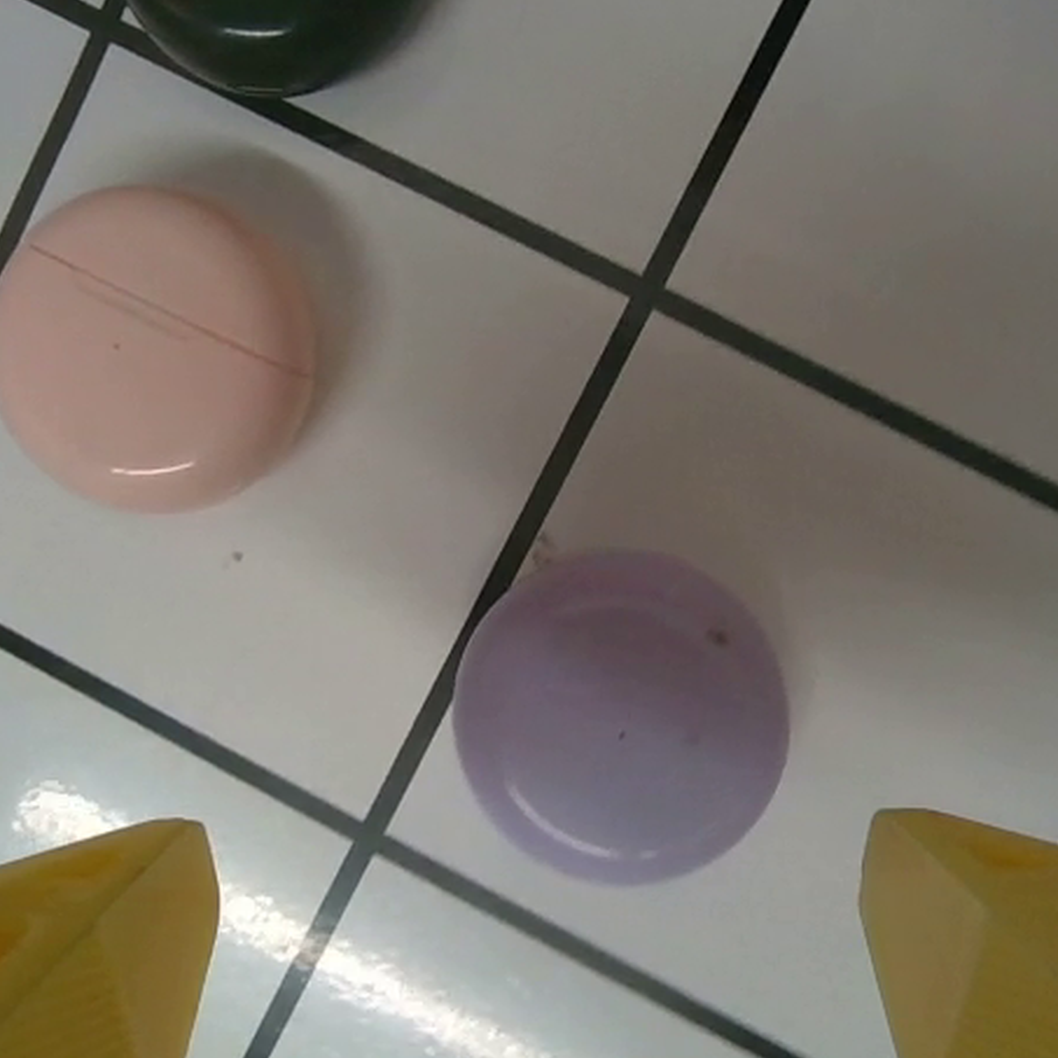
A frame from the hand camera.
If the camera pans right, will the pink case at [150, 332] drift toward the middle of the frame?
no
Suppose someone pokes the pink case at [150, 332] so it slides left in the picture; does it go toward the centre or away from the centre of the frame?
away from the centre
